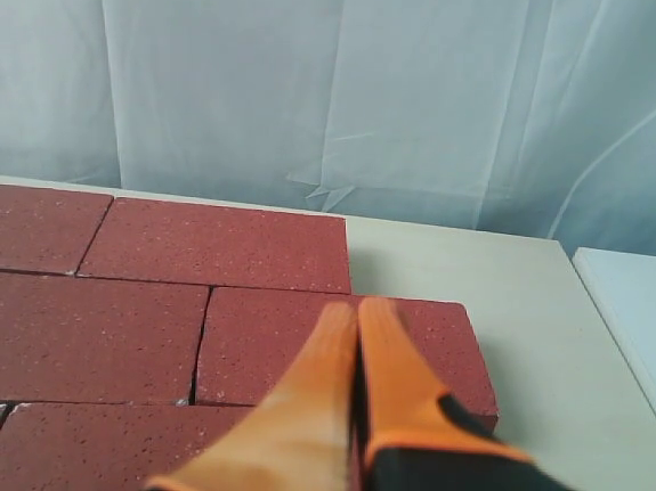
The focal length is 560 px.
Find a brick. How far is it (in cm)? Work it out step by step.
Pixel: (148, 239)
Edges: (96, 236), (346, 254)
Span in the image = sqrt((346 - 96)**2 + (254 - 236)**2) = 251 px
Actual span ~ 23.2 cm
Distance = focal length * actual span / span in the image = 560 * 23.2 / 251 = 51.8 cm
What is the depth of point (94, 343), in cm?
42.5
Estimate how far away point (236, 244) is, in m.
0.54
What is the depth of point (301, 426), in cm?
7.2
